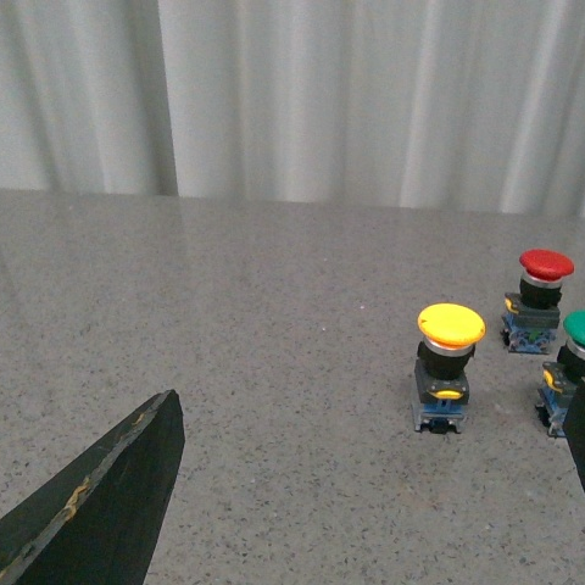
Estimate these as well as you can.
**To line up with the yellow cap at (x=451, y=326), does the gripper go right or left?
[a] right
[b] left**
a

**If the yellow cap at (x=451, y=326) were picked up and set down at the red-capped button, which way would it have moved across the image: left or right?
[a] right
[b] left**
a

